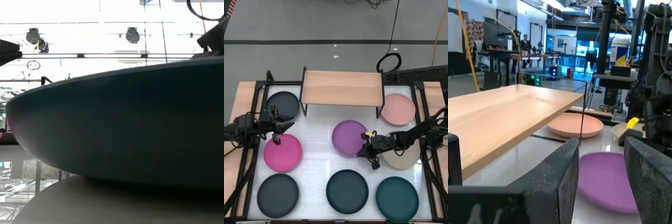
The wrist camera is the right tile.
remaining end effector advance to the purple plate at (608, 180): 25.0 centimeters
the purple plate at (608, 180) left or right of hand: right
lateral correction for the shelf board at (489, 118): left by 15.2 centimeters
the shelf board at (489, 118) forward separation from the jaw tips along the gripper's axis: 18.3 centimeters
